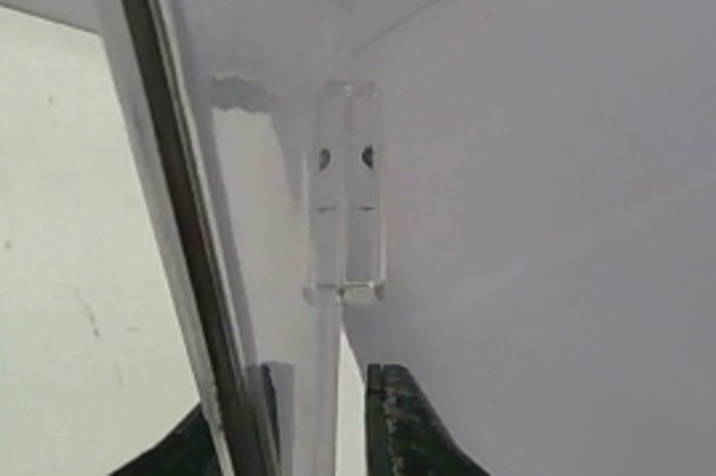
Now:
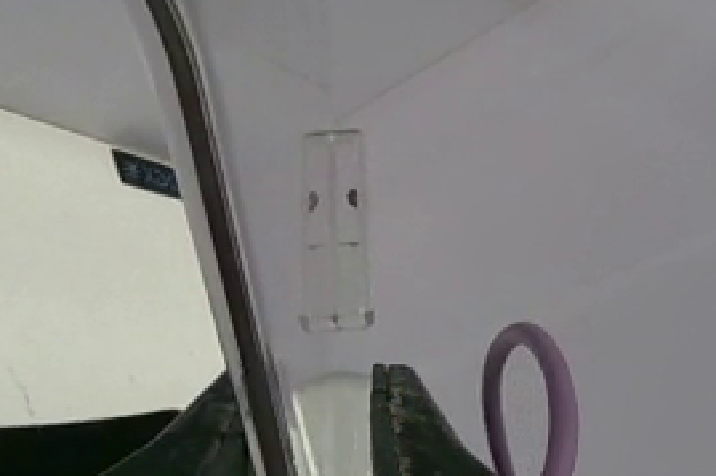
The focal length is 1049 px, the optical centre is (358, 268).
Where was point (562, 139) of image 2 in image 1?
[634, 35]
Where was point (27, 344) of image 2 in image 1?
[88, 263]
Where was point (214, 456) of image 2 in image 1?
on the gripper
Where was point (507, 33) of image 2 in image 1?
out of view
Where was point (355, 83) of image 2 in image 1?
out of view
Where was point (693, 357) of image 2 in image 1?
out of view
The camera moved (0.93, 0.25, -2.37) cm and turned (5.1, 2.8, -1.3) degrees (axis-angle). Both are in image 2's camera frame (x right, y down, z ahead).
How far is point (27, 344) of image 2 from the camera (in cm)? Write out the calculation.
Same point in image 1: (88, 263)
Lens distortion: small
Corrected for the turn = (88, 263) rotated by (-5.1, -2.8, 1.3) degrees = (31, 350)
Parallax in y = 350 - 344 = 6 px, too small to triangulate
Estimated depth ~ 66.4 cm
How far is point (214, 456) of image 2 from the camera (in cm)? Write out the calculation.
Same point in image 1: it moves with the camera, so can't triangulate
Estimated depth ~ 11.0 cm
